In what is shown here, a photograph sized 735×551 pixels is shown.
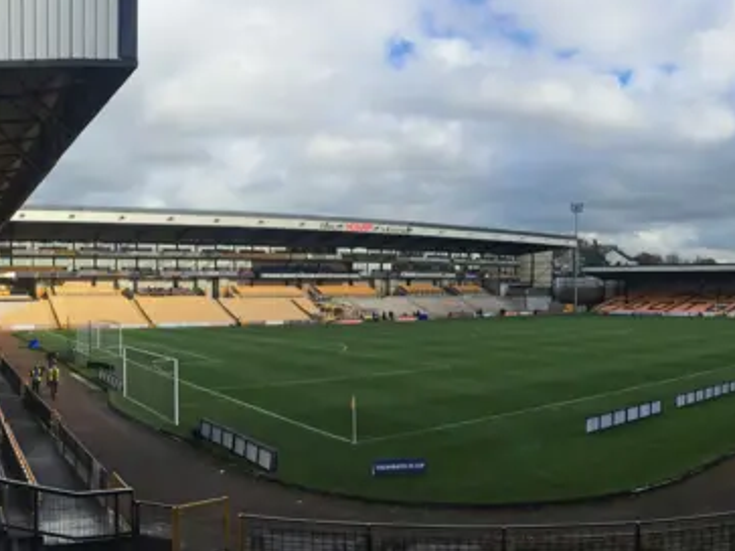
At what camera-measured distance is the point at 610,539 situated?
10405mm

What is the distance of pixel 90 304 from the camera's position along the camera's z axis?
79100 millimetres

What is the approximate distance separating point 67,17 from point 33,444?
1236cm

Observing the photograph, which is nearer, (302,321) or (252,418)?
(252,418)

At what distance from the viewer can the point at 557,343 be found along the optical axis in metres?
50.0

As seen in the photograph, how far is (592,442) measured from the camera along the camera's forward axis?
20.3 metres

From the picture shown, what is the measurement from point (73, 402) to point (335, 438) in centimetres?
1103

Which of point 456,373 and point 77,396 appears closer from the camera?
point 77,396

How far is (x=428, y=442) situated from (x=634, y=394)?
37.9 ft

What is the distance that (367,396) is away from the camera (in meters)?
28.8

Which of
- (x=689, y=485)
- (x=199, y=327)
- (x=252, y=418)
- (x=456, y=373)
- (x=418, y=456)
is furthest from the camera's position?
(x=199, y=327)

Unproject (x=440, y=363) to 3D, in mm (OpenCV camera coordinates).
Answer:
(3517, 4208, 38791)

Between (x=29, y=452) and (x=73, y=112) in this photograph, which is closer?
(x=73, y=112)

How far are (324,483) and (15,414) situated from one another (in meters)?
11.4

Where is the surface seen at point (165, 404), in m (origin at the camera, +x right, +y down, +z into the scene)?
(-6.59, 4.22, 27.37)

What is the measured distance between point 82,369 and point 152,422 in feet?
47.1

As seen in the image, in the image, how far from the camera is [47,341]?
55205 mm

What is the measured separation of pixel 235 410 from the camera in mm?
26326

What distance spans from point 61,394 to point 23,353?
18919 mm

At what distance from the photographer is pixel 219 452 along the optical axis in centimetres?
1947

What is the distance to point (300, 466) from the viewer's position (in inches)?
717

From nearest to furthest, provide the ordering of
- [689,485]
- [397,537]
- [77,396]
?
[397,537], [689,485], [77,396]

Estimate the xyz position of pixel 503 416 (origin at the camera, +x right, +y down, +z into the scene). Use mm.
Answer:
(4102, 4239, 24309)
